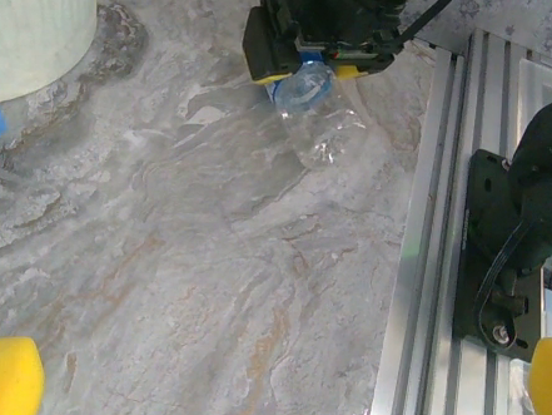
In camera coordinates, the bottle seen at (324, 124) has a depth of 47.2 centimetres.
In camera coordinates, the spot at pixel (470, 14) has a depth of 60.5 centimetres.
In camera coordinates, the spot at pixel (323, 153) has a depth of 45.3 centimetres.
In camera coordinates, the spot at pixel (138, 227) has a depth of 37.6 centimetres.
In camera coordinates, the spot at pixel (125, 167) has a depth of 40.0 centimetres.
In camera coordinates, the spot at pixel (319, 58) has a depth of 38.6 centimetres.
